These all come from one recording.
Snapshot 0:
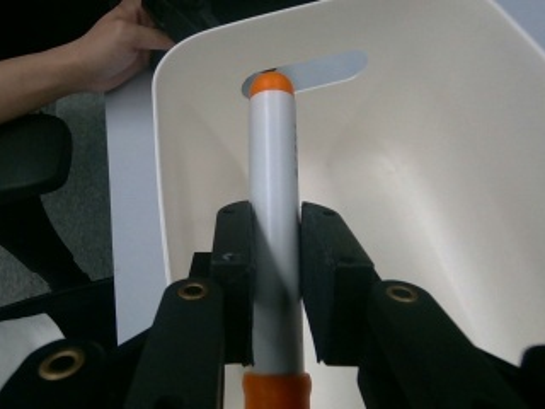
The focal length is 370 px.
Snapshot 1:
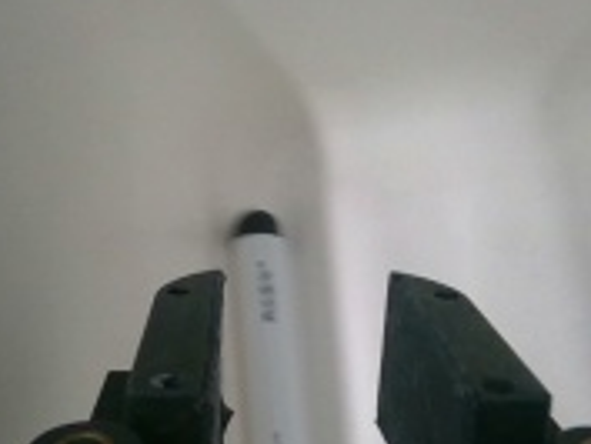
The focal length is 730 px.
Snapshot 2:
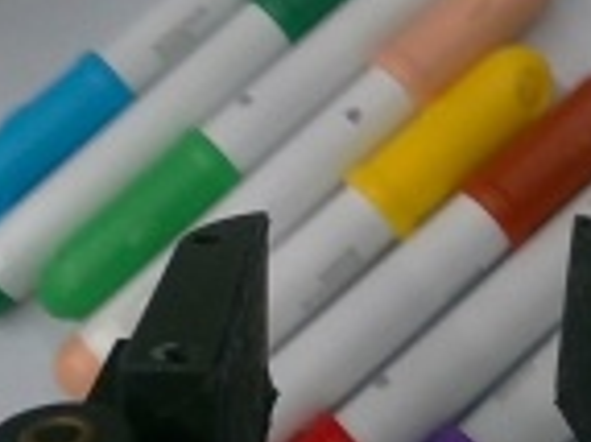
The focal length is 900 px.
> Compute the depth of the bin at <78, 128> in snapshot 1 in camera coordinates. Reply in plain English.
It's roughly 120 millimeters from the lens.
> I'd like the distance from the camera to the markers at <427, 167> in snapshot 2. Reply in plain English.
Close to 176 millimeters.
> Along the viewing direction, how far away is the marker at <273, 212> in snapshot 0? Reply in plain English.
Looks like 98 millimeters.
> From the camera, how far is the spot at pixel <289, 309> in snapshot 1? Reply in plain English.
Maybe 205 millimeters.
